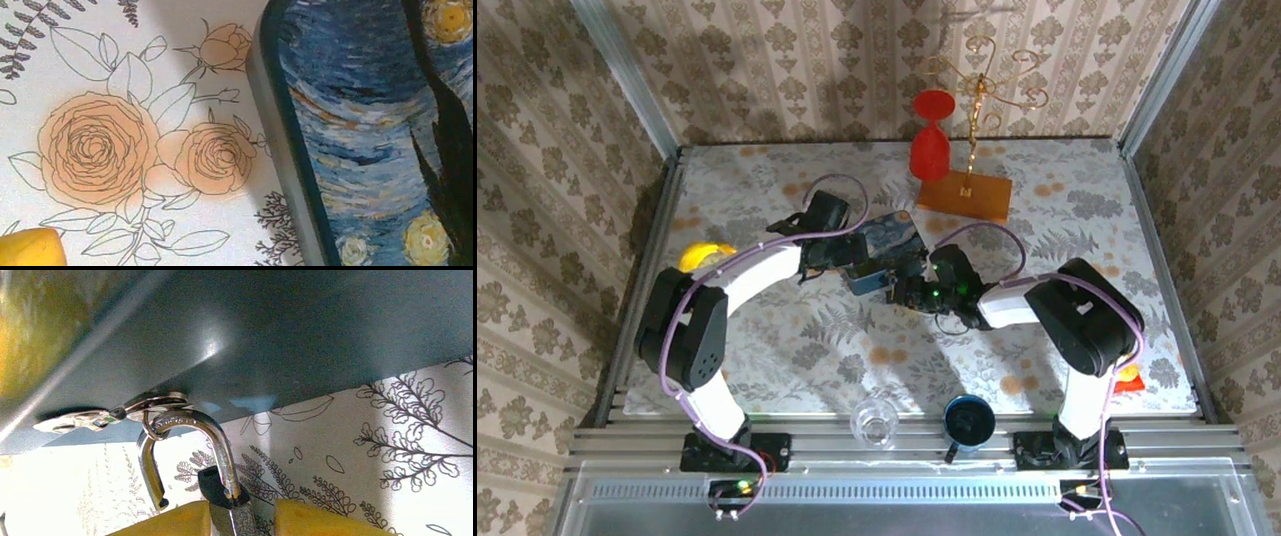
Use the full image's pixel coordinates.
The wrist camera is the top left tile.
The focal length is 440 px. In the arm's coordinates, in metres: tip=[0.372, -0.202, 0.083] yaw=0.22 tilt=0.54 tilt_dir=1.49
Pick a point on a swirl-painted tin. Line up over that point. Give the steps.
Swirl-painted tin: at (452, 96)
Going straight down, the gripper lands at: (248, 192)
Error right in the picture: about 0.035 m
Error up in the picture: about 0.031 m
Picture right, in the arm's axes = (cos(yaw), sin(yaw)) = (cos(0.22), sin(0.22)) = (0.976, 0.218)
Picture up, in the arm's axes = (-sin(yaw), cos(yaw)) = (-0.218, 0.976)
Move = error right * picture right + error up * picture up = 0.035 * (0.976, 0.218) + 0.031 * (-0.218, 0.976) = (0.027, 0.038) m
New position = tip + move = (0.372, -0.202) + (0.027, 0.038) = (0.399, -0.164) m
Distance to move = sqrt(0.027^2 + 0.038^2) = 0.047 m
Lined up before the move (within 0.02 m)? 0.047 >= 0.02, so no
